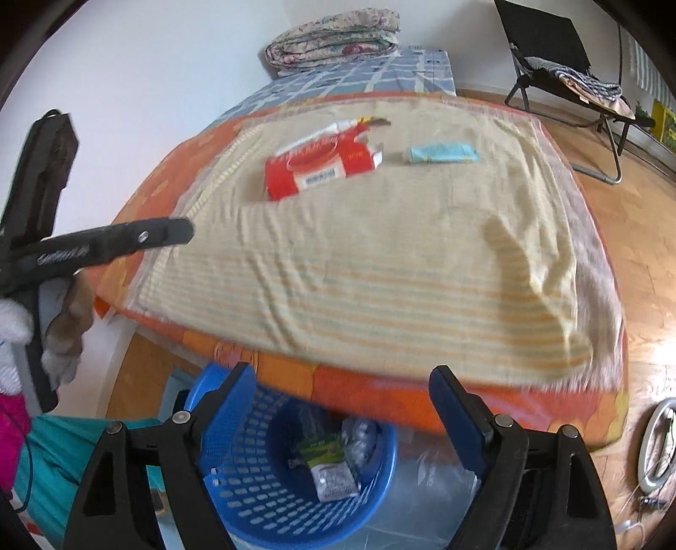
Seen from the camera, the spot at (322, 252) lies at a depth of 25 cm.
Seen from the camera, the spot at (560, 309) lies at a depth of 16 cm.
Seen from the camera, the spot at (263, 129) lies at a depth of 46 cm.
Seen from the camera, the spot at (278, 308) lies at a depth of 23 cm.
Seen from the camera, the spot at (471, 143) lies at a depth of 29 cm.
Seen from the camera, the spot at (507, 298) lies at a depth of 18 cm.
